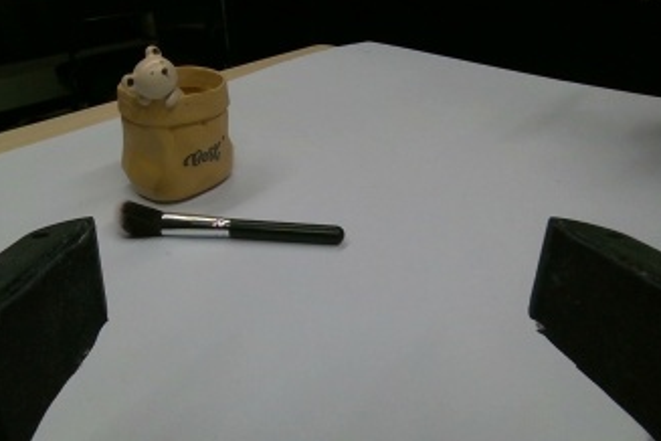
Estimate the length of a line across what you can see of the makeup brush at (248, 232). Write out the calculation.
Actual span ≈ 14.4 cm
Opposite edges: (119, 217), (338, 243)
Apparent span = √((338 − 119)² + (243 − 217)²) = 221 px
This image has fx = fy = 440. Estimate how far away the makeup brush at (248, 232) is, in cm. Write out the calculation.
Distance from the camera = focal length × actual span / apparent span = 440 × 14.4 / 221 = 28.7 cm
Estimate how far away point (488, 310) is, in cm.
24.1
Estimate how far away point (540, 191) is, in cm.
34.6
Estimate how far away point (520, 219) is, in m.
0.31
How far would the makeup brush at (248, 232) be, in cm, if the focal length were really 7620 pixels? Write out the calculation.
Distance from the camera = focal length × actual span / apparent span = 7620 × 14.4 / 221 = 496.5 cm
